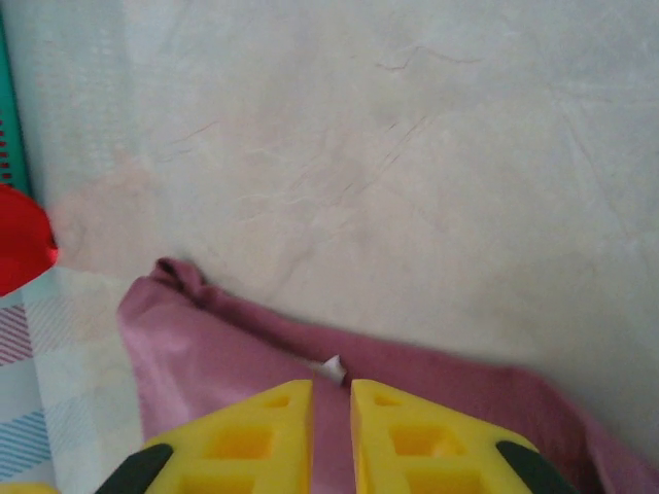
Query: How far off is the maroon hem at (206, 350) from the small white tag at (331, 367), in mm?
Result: About 56 mm apart.
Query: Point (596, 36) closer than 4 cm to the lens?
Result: Nope.
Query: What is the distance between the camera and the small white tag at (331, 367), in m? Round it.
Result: Depth: 0.15 m.
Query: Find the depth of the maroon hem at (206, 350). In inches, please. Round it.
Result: It's roughly 7 in from the lens.
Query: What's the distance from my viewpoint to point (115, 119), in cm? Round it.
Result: About 25 cm.
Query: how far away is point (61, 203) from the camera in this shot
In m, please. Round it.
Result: Maybe 0.36 m.
